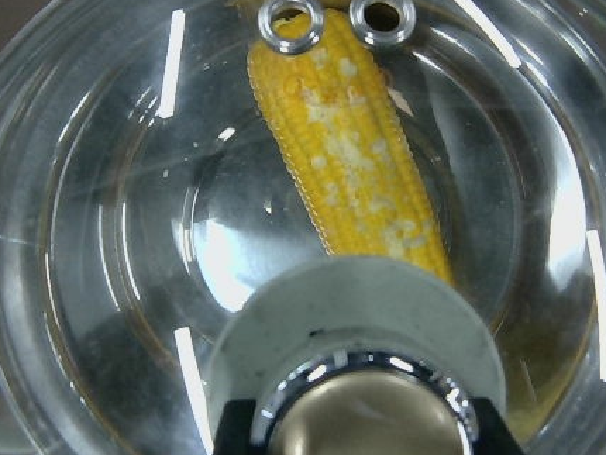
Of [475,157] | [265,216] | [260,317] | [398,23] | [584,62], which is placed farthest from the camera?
[265,216]

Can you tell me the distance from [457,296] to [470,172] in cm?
11.9

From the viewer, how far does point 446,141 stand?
25.6 cm

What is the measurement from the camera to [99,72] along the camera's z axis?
7.44 inches

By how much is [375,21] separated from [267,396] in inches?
5.20

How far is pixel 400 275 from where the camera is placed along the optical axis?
0.14 m

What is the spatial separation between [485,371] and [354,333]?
33mm

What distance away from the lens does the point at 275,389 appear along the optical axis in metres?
0.13

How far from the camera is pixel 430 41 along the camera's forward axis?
21.2 cm

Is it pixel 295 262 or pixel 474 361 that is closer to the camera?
pixel 474 361

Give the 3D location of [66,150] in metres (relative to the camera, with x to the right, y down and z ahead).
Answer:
(-0.071, -0.024, 0.198)

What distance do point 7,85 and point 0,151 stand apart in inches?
0.75

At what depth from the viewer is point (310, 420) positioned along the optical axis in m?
0.12

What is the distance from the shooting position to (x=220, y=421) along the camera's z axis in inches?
5.81

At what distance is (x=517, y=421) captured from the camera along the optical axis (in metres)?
0.25

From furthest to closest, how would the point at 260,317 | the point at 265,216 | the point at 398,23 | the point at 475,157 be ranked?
the point at 265,216 > the point at 475,157 > the point at 398,23 > the point at 260,317

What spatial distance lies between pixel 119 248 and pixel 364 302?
12.8 cm

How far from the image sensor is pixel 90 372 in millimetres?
222

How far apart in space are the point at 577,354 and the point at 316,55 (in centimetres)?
14.4

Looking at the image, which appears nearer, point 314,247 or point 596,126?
point 596,126

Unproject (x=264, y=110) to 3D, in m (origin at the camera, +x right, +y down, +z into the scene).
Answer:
(-0.016, -0.048, 0.265)

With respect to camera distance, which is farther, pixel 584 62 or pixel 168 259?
pixel 168 259

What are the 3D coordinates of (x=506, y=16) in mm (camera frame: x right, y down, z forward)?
(58, -61, 185)
